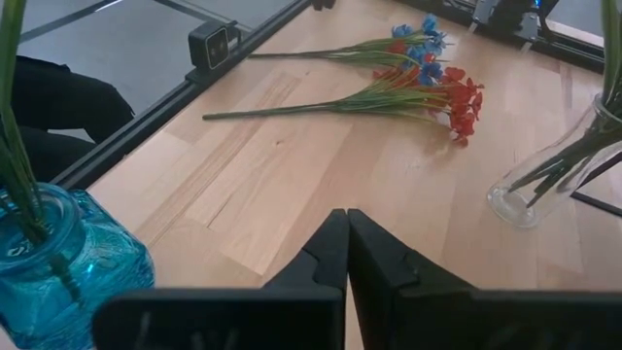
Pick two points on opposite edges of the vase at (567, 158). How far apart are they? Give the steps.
Physical size ≈ 14.0 cm
Edge pixels: (500, 217), (616, 117)
Apparent size = sqrt((616 - 500)^2 + (217 - 117)^2) = 153 px
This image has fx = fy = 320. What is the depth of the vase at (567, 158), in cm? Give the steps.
Depth = focal length * physical size / apparent size = 320 * 14.0 / 153 = 29.3 cm
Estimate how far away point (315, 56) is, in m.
0.481
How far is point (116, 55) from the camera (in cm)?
165.6
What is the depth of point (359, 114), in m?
0.414
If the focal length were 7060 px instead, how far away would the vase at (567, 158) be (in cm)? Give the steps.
Depth = focal length * physical size / apparent size = 7060 * 14.0 / 153 = 646.0 cm
